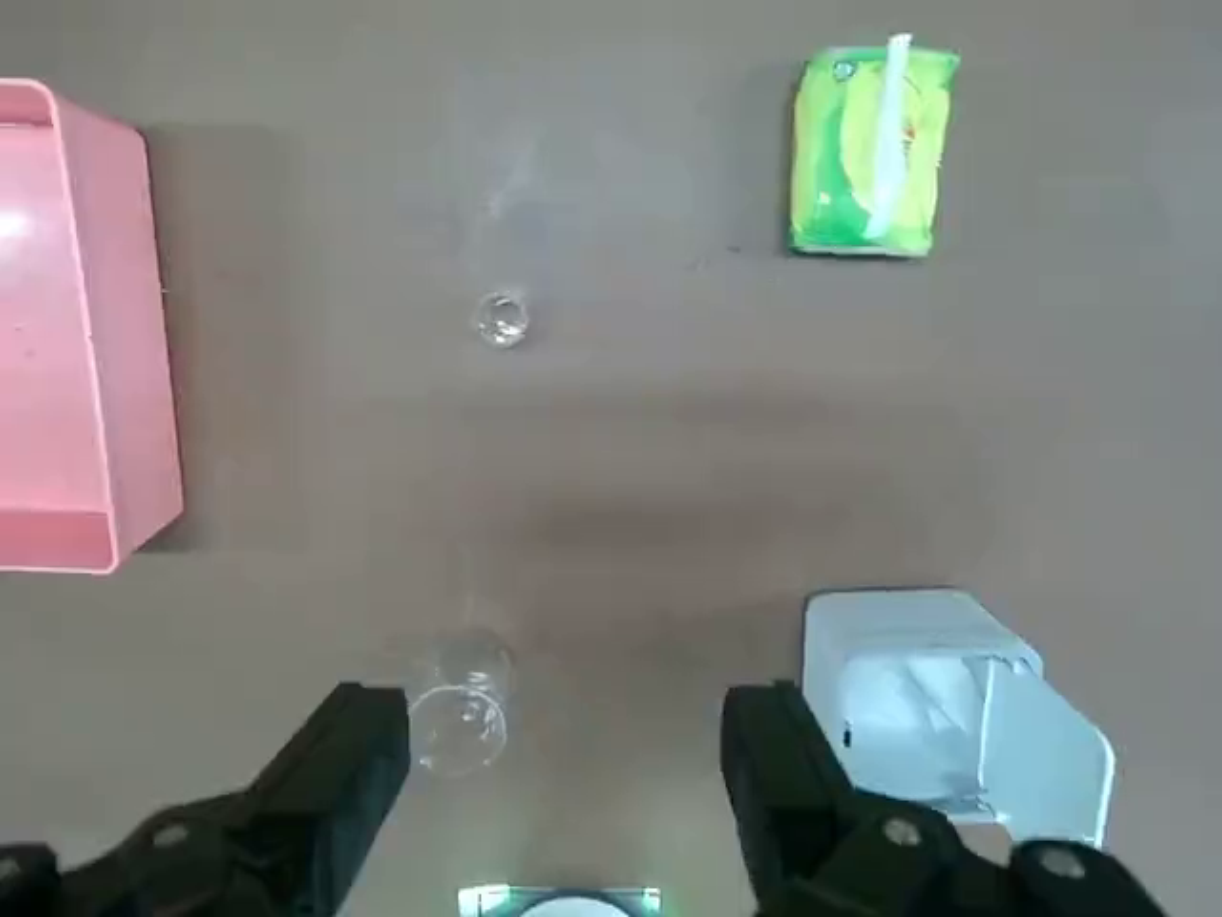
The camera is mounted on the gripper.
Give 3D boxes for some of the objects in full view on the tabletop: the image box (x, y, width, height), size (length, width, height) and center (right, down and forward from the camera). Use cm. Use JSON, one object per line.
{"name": "green and white object", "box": [790, 34, 169, 224], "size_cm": [13.3, 9.6, 7.5], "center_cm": [17.5, -21.0, 51.3]}

